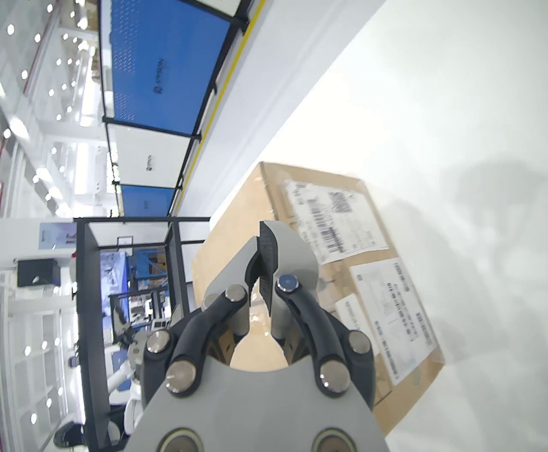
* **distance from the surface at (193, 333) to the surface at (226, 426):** 2.8 cm
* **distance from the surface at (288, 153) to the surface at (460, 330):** 35.9 cm
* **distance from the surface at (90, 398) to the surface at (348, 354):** 89.4 cm
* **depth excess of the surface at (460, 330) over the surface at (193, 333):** 13.2 cm
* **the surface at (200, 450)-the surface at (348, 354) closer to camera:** the surface at (200, 450)
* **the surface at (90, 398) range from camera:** 56.2 cm
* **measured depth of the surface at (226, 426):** 4.5 cm
